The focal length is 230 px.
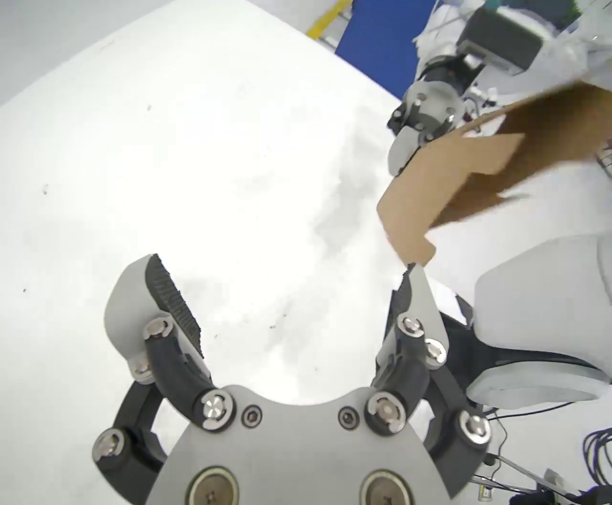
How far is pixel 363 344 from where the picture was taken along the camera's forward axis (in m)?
0.317

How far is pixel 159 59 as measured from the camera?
351 millimetres

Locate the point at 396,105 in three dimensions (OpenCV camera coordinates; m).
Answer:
(0.249, -0.385, 0.561)

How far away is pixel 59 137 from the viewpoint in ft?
0.849

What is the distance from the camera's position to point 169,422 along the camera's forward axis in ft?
0.702

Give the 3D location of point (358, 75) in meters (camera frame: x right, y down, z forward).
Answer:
(0.149, -0.447, 0.543)

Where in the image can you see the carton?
(454, 192)

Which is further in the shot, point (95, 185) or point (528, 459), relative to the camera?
point (528, 459)

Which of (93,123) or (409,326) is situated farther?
(93,123)

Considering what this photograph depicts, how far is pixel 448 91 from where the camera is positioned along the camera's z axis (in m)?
0.265

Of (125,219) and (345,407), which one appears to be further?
(125,219)

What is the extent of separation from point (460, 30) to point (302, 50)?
0.361 metres

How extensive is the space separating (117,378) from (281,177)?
0.322 meters

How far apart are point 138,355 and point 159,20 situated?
592 millimetres

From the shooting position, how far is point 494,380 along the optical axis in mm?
406

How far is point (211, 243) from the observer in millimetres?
287

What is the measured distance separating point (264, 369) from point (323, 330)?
0.089 meters

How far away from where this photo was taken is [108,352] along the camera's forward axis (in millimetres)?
215
